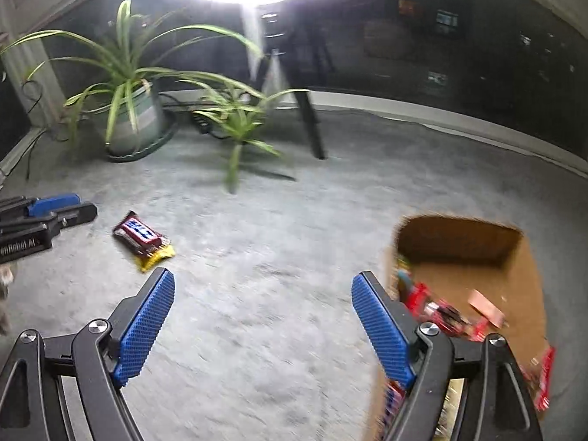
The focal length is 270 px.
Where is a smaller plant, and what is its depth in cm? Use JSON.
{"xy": [238, 110], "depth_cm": 32.4}
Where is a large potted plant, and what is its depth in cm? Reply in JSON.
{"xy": [130, 51], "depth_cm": 34.2}
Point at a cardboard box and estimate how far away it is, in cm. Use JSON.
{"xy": [455, 255], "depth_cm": 23.5}
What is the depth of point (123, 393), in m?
0.189
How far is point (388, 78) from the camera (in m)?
0.408
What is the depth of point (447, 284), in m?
0.220
